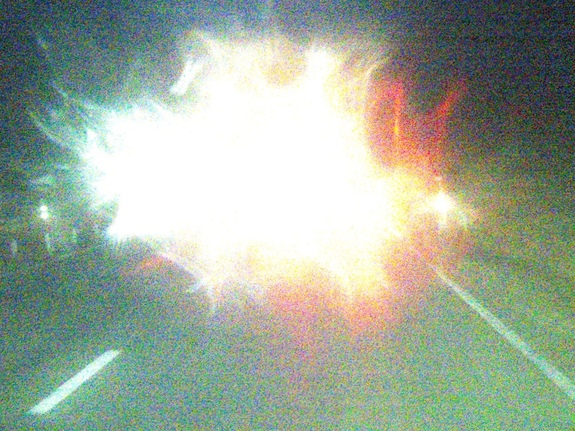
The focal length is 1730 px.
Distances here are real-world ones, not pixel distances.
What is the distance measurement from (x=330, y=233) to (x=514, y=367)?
811 inches

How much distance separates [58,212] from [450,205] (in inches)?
352

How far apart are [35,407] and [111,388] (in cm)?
99

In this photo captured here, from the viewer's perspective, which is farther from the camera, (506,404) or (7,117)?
(7,117)

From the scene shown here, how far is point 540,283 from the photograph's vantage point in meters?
21.9

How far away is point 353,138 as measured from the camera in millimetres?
34627

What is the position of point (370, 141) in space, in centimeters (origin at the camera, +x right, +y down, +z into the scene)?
(166, -147, 3458)

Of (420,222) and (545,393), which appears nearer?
(545,393)

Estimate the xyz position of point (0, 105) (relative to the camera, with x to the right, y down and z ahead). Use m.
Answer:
(-7.59, -2.89, 46.01)

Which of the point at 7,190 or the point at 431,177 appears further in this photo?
the point at 7,190

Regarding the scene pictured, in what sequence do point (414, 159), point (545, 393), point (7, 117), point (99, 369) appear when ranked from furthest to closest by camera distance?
1. point (7, 117)
2. point (414, 159)
3. point (99, 369)
4. point (545, 393)

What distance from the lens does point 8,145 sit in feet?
152

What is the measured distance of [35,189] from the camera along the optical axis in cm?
3896

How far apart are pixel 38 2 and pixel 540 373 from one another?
160ft

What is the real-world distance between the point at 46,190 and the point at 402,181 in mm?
8856

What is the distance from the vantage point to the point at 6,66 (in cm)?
4602

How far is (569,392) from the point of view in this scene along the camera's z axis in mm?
12220

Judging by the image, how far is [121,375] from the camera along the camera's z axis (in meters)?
13.6

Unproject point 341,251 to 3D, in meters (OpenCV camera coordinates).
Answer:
(1.09, 0.71, 34.59)

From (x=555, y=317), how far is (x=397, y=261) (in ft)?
58.9

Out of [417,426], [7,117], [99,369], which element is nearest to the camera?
[417,426]

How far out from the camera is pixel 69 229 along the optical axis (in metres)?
39.0

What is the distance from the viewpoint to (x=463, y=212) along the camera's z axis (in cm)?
3962
